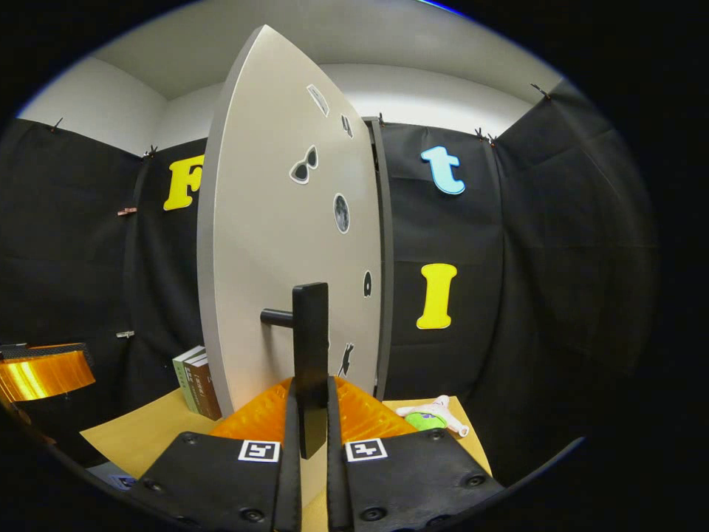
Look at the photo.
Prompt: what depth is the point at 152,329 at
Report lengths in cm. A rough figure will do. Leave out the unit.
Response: 84

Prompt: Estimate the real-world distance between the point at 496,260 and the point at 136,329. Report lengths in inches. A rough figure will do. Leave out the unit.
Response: 72

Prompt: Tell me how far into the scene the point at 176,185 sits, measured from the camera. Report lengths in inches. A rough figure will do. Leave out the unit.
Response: 34

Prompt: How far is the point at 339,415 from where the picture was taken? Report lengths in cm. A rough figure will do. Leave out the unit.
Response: 9

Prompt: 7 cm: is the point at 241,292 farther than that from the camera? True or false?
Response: true

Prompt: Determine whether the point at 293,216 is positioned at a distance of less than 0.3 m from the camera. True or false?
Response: true

